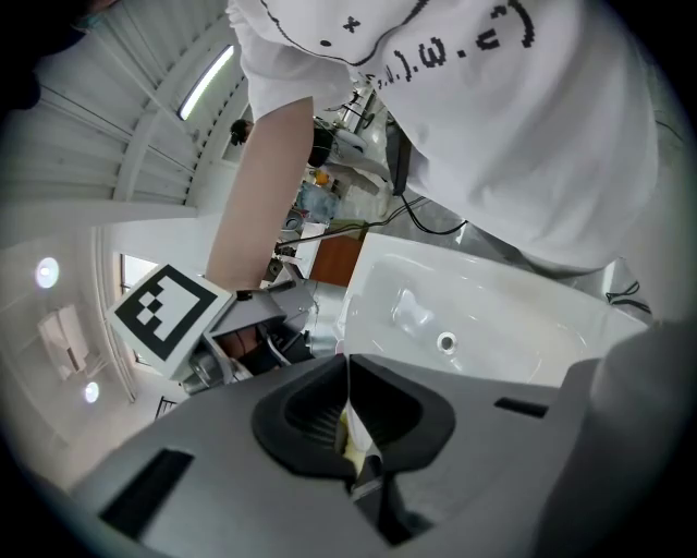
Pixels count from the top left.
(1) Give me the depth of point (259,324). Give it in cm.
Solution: Around 10.4 centimetres.
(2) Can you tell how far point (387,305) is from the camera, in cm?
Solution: It's 53.4 centimetres away.
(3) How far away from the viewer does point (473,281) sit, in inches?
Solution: Estimated at 12.0 inches.
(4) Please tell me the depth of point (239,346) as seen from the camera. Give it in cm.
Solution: Depth: 9.4 centimetres.
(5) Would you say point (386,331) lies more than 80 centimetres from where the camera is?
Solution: No
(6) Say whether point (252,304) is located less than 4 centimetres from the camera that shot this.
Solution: No
